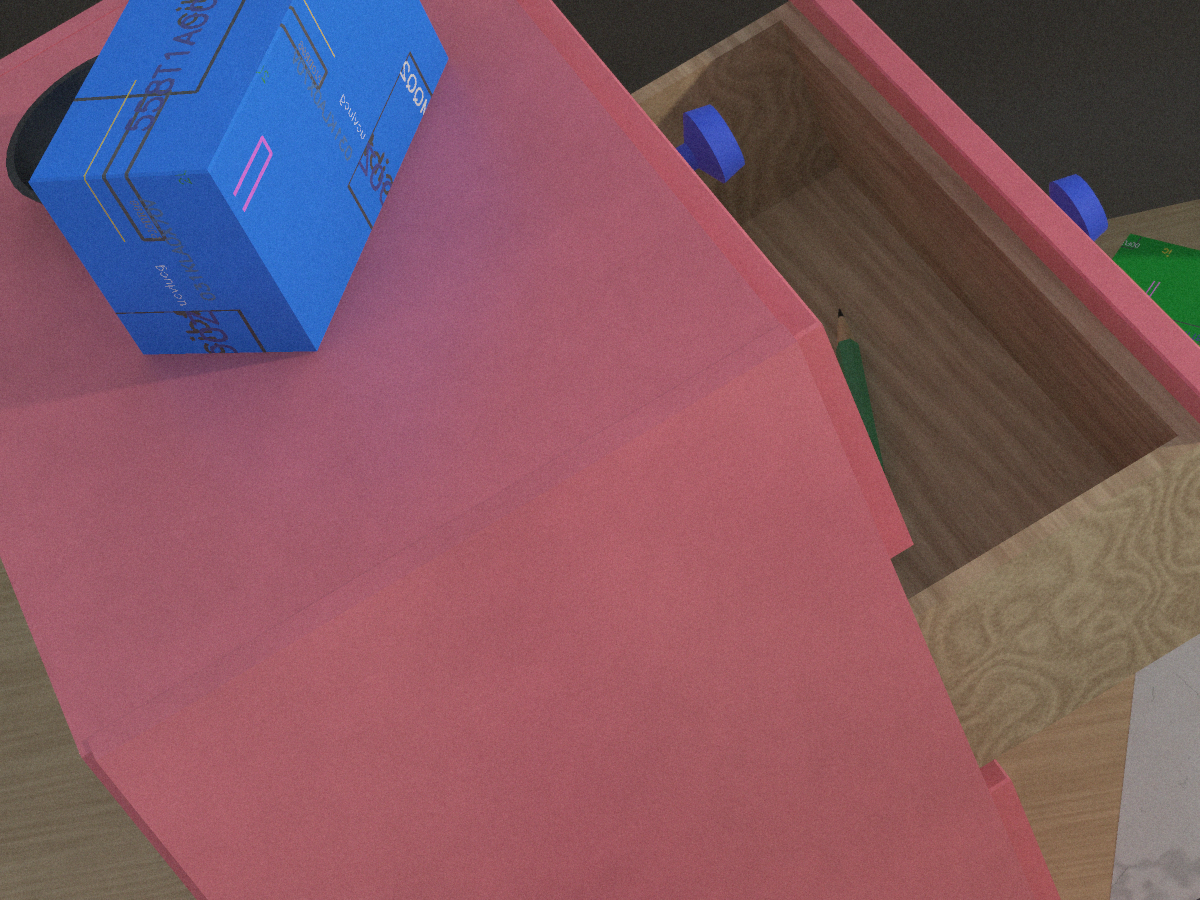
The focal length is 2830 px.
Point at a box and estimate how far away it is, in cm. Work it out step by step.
Position in the image: (237, 162)
Opposite edges: (81, 87), (375, 219)
Apparent size = √((375 - 81)² + (219 - 87)²) = 322 px
Real size ≈ 10.0 cm
Distance = focal length · real size / apparent size = 2830 · 10.0 / 322 = 87.9 cm
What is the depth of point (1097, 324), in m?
0.969
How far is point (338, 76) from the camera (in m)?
0.876
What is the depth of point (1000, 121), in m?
1.548
